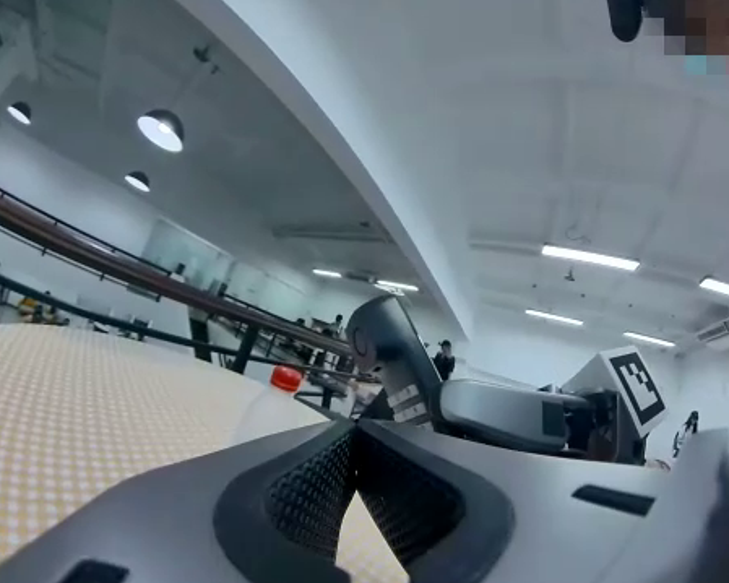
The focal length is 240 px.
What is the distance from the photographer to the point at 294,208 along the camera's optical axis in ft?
17.306

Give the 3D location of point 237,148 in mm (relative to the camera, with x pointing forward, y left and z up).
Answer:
(3735, 2241, 2581)

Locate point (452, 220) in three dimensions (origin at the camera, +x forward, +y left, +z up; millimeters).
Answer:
(3499, -1310, 1069)

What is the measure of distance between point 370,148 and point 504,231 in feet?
10.679

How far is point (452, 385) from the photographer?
12.5 centimetres

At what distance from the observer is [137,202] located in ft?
13.908

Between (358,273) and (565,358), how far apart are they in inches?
221.38

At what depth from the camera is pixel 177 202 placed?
181.17 inches

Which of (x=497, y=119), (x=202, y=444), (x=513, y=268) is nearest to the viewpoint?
(x=202, y=444)

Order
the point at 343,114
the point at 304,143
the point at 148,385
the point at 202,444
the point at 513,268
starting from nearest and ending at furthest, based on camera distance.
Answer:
the point at 202,444 < the point at 148,385 < the point at 343,114 < the point at 304,143 < the point at 513,268

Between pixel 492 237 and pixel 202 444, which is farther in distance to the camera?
pixel 492 237

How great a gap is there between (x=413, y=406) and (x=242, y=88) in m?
3.985

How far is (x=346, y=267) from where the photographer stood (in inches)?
280.41

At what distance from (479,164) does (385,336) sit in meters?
3.580

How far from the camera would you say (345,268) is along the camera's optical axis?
703.0 centimetres

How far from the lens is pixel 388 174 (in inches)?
74.30

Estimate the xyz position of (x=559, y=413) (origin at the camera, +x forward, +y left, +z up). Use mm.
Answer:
(110, -111, -68)

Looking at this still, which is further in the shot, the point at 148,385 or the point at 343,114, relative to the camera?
the point at 343,114

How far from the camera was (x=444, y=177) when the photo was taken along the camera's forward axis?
304.2cm

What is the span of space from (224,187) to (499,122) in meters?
5.662

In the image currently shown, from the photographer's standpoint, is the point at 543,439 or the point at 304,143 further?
the point at 304,143

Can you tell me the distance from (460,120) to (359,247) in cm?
366.1

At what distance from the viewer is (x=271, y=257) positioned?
21.620ft
